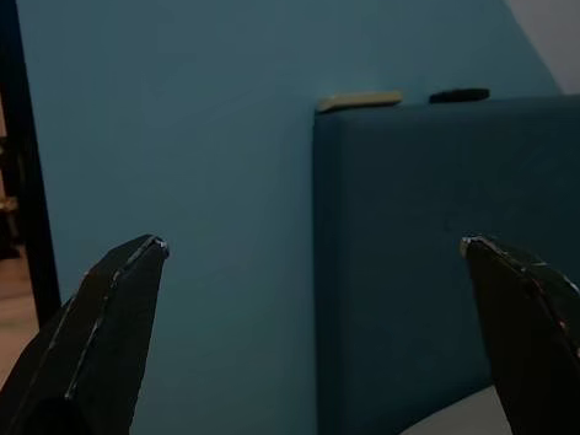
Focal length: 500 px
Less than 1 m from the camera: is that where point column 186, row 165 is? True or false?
true
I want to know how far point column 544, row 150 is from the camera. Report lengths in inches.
The camera is 34.5 in from point column 544, row 150.
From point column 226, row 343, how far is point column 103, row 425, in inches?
They're about 30.5 in apart.
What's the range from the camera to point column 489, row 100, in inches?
Approximately 35.7 in.
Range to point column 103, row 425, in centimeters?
7.5 cm, roughly.
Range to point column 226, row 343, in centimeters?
The camera is 82.5 cm from point column 226, row 343.
